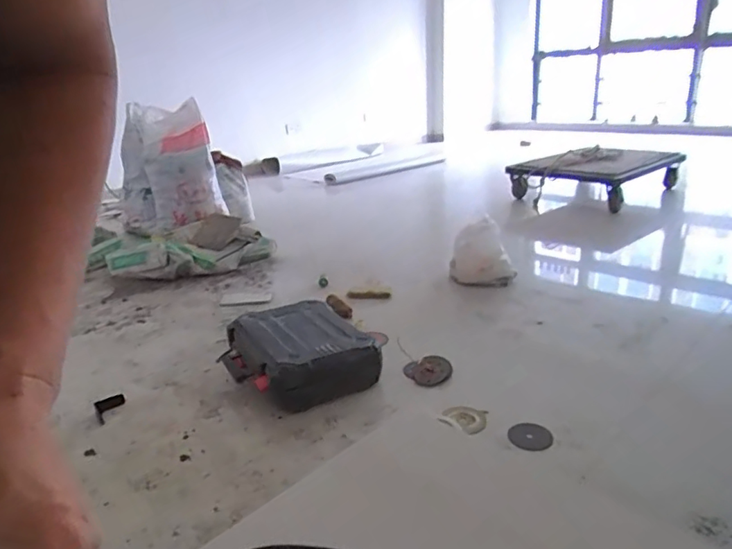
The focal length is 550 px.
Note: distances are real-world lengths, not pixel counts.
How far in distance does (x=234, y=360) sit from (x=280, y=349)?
20.0cm

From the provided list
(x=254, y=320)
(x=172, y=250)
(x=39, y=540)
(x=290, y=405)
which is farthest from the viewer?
(x=172, y=250)

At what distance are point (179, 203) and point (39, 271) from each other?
8.064 ft

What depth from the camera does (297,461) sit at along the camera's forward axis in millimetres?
1199

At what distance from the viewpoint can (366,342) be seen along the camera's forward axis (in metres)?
1.45

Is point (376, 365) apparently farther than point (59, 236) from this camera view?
Yes

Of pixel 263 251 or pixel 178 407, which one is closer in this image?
pixel 178 407

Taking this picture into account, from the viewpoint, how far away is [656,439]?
154.2 cm

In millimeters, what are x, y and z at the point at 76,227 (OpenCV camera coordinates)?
(-169, -27, 323)

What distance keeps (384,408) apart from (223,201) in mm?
1774

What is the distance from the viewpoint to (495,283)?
2.03 m

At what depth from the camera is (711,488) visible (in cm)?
141.3

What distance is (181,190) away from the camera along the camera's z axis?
262.4cm

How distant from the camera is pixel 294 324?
1.57 meters

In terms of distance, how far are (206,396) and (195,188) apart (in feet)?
4.75

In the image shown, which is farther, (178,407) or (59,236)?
(178,407)

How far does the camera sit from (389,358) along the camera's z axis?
5.041 feet

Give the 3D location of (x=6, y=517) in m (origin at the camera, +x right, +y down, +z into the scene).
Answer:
(-0.148, 0.100, 0.228)

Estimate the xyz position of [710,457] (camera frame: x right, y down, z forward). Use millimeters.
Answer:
(857, 455, 1373)

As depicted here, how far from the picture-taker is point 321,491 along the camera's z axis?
1136 mm

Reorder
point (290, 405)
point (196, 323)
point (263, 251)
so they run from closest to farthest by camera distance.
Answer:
point (290, 405) < point (196, 323) < point (263, 251)

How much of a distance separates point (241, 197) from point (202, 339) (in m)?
1.26

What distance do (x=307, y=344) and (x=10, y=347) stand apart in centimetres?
117.3
